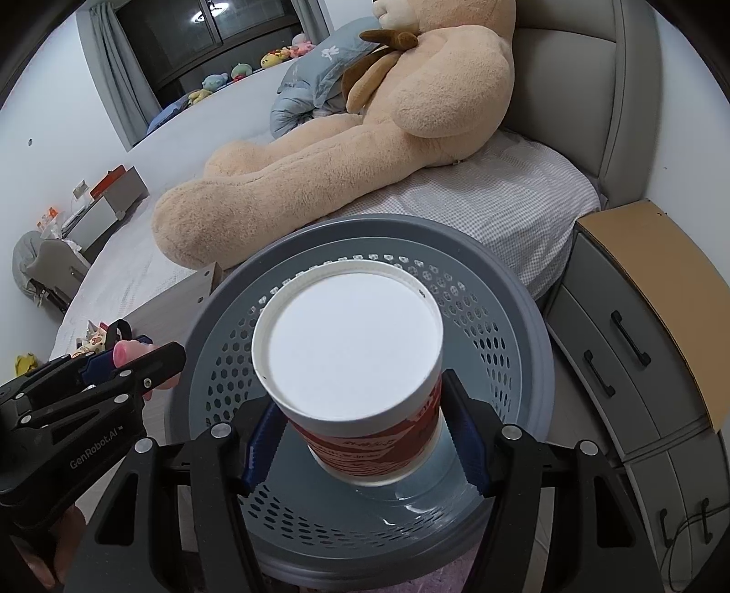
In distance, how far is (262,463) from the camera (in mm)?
72

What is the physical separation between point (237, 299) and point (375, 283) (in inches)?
7.54

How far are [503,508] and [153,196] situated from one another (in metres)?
1.970

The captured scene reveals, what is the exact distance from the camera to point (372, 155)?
1.439ft

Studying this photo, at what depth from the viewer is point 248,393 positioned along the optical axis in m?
0.253

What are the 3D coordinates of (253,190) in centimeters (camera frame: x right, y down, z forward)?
(-19.1, -20.5, 41.7)

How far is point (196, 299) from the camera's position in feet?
0.914

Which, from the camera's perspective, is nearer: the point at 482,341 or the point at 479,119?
the point at 482,341

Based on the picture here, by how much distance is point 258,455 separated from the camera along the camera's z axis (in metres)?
0.070

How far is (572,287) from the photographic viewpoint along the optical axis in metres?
0.500

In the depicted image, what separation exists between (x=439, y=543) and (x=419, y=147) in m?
0.547

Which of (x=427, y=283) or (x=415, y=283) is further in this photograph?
(x=427, y=283)

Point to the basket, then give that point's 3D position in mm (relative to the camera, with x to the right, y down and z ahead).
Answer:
[511,297], at (85, -9, 149)

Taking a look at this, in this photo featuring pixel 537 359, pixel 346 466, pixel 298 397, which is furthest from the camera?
pixel 537 359

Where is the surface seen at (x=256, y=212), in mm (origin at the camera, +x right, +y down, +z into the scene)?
(-183, -164, 419)

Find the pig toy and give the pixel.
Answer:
(126, 351)

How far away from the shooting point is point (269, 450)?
0.080 meters

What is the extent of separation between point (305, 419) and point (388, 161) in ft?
1.591

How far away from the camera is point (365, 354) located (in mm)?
73
